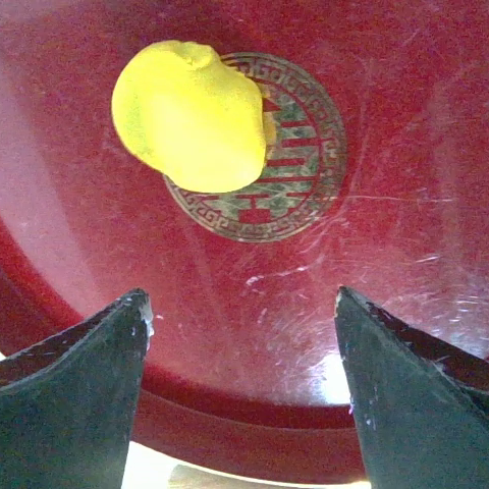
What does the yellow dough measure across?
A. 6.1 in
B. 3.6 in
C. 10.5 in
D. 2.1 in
D
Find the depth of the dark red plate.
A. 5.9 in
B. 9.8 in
A
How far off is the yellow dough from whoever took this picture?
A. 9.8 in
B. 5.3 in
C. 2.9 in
B
